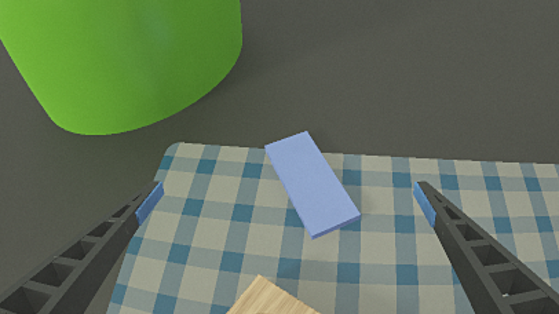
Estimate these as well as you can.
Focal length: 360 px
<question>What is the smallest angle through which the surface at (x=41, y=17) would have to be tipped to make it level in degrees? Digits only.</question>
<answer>88</answer>
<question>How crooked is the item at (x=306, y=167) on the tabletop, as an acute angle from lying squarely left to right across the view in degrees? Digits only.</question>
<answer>68</answer>
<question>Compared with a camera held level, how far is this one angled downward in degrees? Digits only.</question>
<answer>51</answer>
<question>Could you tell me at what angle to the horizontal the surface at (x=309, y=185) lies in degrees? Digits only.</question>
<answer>0</answer>
